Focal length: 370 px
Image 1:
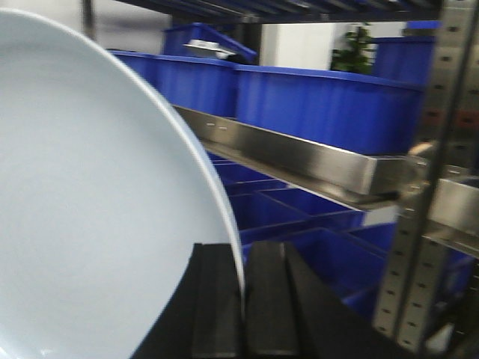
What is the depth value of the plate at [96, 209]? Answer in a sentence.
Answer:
That's 15.3 cm.
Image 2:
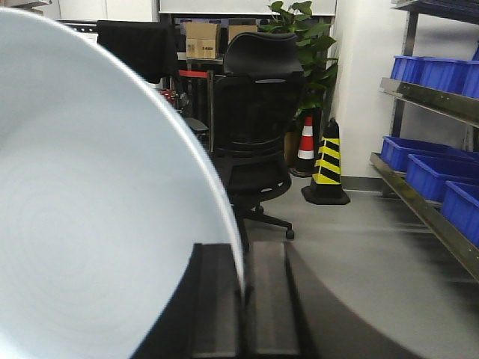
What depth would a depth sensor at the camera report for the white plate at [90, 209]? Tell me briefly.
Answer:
Estimated at 15.8 cm.
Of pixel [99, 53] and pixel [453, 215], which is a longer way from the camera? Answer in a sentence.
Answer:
The more distant is pixel [453, 215].
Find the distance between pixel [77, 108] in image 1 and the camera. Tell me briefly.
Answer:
Roughly 14.6 cm.
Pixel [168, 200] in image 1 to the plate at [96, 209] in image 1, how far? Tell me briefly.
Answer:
Estimated: 3.3 cm.
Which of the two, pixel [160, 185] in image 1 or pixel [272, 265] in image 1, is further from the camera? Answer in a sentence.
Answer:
Pixel [160, 185] in image 1 lies farther out.
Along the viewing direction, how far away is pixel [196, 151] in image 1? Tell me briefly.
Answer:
About 11.1 cm.
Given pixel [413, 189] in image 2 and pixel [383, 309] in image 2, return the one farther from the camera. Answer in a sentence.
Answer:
That would be pixel [413, 189] in image 2.
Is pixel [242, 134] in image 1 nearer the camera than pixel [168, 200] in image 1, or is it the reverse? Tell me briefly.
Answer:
Looks like pixel [168, 200] in image 1.
